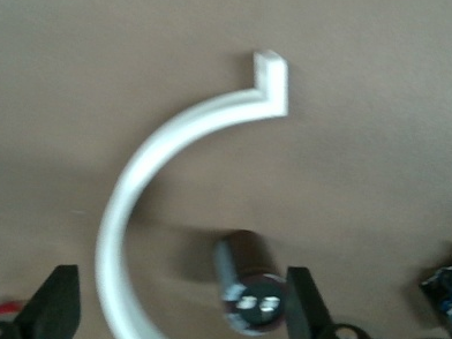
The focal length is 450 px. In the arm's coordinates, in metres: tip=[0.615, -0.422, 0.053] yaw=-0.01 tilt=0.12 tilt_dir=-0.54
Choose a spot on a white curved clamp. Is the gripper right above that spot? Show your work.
White curved clamp: at (112, 239)
Spot straight below the gripper: (177, 236)
Error right in the image ≈ -0.029 m
Error up in the image ≈ 0.010 m
Image right, in the arm's axes = (cos(yaw), sin(yaw)) = (cos(-0.01), sin(-0.01)) = (1.000, -0.010)
Image up, in the arm's axes = (-sin(yaw), cos(yaw)) = (0.010, 1.000)
Move = error right * image right + error up * image up = -0.029 * (1.000, -0.010) + 0.010 * (0.010, 1.000) = (-0.029, 0.010) m
Goal = tip + move = (0.615, -0.422) + (-0.029, 0.010) = (0.586, -0.412) m
Distance to move = sqrt((-0.029)^2 + 0.010^2) = 0.031 m
Lined up (within 0.02 m)? 0.031 >= 0.02, so no
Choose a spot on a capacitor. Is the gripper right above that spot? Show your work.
Capacitor: at (249, 284)
Spot straight below the gripper: (177, 236)
Error right in the image ≈ 0.029 m
Error up in the image ≈ -0.005 m
Image right, in the arm's axes = (cos(yaw), sin(yaw)) = (cos(-0.01), sin(-0.01)) = (1.000, -0.010)
Image up, in the arm's axes = (-sin(yaw), cos(yaw)) = (0.010, 1.000)
Move = error right * image right + error up * image up = 0.029 * (1.000, -0.010) + (-0.005) * (0.010, 1.000) = (0.029, -0.005) m
Goal = tip + move = (0.615, -0.422) + (0.029, -0.005) = (0.644, -0.427) m
Distance to move = sqrt(0.029^2 + (-0.005)^2) = 0.029 m
Lined up (within 0.02 m)? 0.029 >= 0.02, so no
